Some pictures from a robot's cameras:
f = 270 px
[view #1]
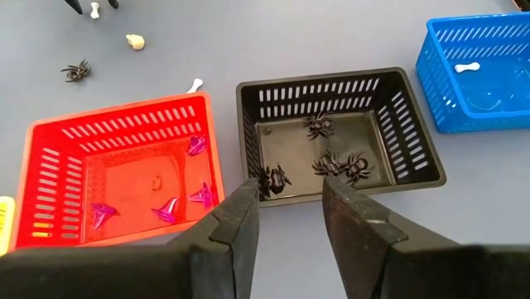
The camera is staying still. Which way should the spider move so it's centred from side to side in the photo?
right
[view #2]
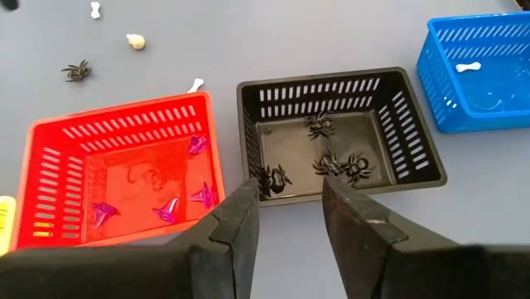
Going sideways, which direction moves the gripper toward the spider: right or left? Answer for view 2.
left
